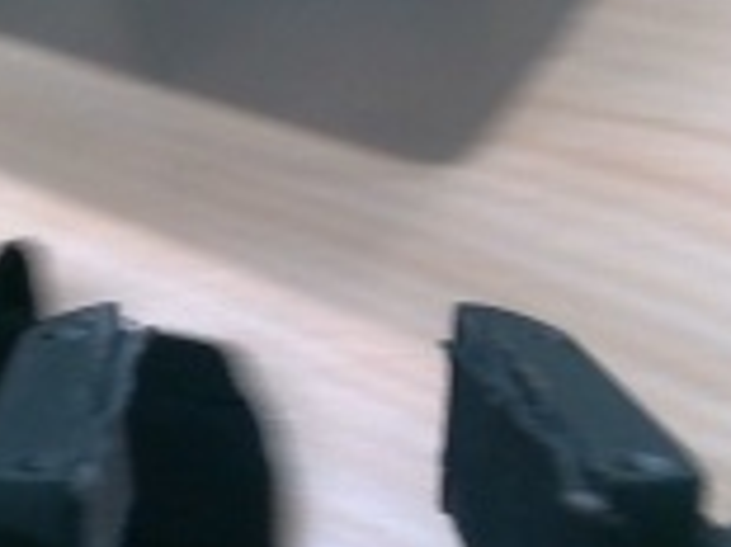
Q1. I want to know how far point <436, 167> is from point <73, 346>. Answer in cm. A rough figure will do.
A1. Roughly 12cm in a straight line.

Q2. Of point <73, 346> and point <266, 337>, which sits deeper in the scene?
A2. Point <266, 337> lies farther out.

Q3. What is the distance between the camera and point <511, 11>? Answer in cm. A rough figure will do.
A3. Point <511, 11> sits about 18cm away.

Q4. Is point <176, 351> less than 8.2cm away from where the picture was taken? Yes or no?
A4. no

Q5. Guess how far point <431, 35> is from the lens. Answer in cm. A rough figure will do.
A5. 17cm from the camera.

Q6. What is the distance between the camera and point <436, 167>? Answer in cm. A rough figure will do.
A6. It's about 20cm away.

